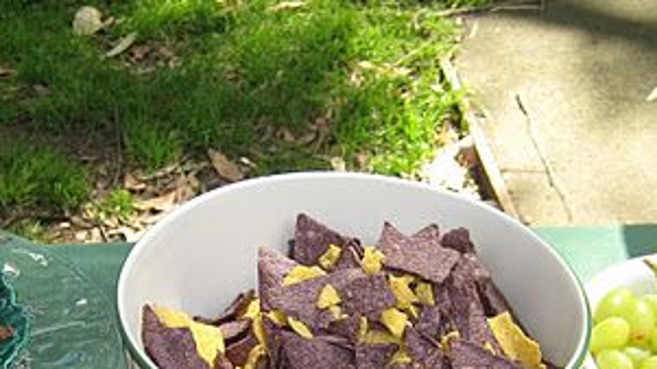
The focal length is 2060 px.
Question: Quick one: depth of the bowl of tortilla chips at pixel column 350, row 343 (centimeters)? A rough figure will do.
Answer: about 108 cm

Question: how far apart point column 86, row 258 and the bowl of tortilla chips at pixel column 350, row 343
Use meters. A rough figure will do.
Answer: about 0.29 m

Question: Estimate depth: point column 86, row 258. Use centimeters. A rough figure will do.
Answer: about 132 cm

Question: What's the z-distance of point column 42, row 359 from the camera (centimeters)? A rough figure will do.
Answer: about 122 cm

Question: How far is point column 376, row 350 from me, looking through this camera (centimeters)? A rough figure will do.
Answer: about 108 cm

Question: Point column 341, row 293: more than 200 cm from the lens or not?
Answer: no

